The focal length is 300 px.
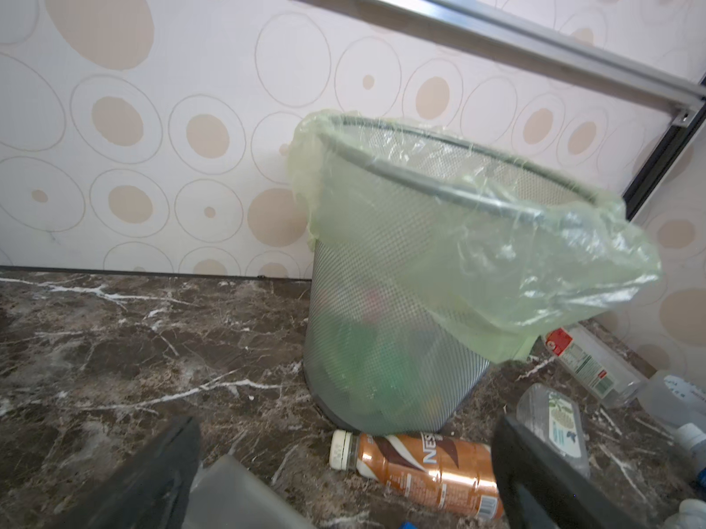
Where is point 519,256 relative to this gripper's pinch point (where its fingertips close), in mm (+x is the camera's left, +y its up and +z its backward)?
(-96, 55, -74)

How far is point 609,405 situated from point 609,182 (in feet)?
1.523

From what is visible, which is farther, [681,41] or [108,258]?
[681,41]

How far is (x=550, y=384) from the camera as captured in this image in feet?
1.578

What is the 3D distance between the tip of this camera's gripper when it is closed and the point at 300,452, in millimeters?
259

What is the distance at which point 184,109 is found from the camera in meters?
0.404

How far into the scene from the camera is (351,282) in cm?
25.0

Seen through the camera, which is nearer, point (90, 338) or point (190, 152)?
point (90, 338)

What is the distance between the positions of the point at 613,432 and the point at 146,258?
0.763m

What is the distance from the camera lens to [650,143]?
638 millimetres

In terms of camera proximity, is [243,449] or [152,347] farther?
[152,347]

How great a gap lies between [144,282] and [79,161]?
178 millimetres

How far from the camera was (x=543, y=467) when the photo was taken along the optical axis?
72mm

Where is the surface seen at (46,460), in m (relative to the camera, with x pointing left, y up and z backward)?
(0.272, -0.162, -0.253)

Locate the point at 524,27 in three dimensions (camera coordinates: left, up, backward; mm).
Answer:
(-243, 315, -427)

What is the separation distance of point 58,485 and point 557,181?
535mm

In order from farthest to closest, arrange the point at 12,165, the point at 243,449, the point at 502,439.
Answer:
the point at 12,165, the point at 243,449, the point at 502,439

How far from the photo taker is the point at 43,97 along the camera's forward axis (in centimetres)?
35.8

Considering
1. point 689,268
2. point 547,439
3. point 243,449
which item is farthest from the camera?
point 689,268

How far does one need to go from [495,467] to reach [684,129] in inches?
33.68

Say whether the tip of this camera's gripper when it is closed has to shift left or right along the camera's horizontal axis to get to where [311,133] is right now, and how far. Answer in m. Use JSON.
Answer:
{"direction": "left", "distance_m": 0.029}

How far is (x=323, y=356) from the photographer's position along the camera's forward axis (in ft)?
1.047

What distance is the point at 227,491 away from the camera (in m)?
0.220

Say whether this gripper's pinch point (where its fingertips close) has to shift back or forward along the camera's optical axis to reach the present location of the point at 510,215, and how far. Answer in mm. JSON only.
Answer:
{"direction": "forward", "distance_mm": 72}

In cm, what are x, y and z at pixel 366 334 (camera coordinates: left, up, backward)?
(-1.1, -5.8, -26.3)

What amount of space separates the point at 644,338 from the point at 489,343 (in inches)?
26.80

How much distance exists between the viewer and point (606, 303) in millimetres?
187
